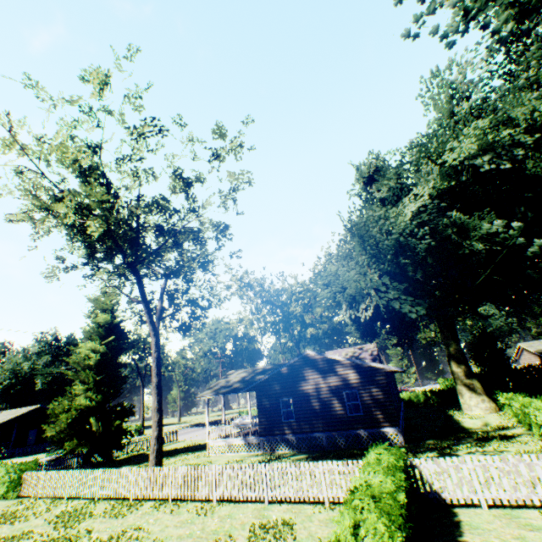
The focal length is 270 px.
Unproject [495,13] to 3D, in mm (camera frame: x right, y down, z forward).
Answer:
(6628, -7601, 7988)

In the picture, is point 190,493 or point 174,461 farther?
point 174,461

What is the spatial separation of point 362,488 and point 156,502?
1143 centimetres

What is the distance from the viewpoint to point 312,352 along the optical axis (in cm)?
2091

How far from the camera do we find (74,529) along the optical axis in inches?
429

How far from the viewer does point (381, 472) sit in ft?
24.1

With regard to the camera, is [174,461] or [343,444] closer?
[343,444]

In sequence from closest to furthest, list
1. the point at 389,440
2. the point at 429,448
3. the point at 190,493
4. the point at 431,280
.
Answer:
the point at 190,493, the point at 429,448, the point at 389,440, the point at 431,280

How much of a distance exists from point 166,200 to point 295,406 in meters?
17.4

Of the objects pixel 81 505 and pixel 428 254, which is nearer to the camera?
pixel 81 505

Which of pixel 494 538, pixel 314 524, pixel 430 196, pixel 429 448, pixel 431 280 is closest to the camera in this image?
pixel 494 538

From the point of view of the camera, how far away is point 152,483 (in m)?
13.2

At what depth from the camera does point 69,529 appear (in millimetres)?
10891

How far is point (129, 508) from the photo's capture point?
1233 centimetres

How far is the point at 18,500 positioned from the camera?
53.8 feet

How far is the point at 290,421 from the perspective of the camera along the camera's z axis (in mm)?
20406

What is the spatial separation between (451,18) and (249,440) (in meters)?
26.3

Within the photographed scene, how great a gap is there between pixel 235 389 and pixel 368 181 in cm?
2323

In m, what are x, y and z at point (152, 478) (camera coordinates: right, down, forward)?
(-5.86, 10.24, 13.35)

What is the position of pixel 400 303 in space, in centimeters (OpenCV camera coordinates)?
(1153, 289, 2403)

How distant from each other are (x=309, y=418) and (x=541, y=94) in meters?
30.6

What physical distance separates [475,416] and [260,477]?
19727 millimetres

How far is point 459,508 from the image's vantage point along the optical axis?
8.63 m
